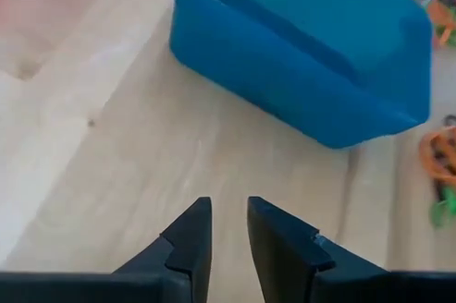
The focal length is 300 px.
**How far apart are the fingertips and the cut-off blue basket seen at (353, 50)? A rough figure will do. Write numbers in words.**
Twenty-five centimetres

